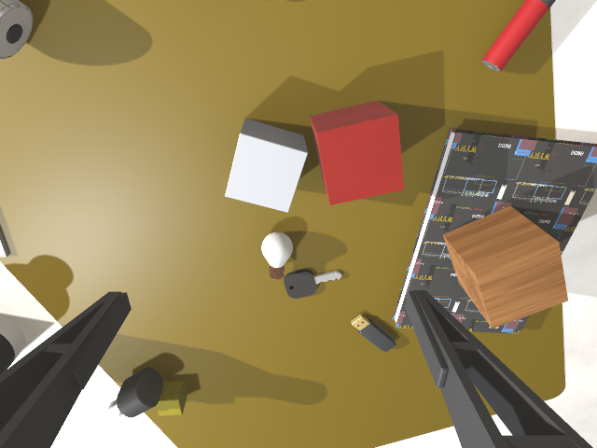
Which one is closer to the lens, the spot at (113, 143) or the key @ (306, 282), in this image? the spot at (113, 143)
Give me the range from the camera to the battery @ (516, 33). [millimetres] about 216 mm
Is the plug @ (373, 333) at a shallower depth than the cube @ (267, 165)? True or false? false
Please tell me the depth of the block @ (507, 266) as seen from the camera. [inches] about 9.2 in
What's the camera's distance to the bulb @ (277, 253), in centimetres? about 26.7 cm
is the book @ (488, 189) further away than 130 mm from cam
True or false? true
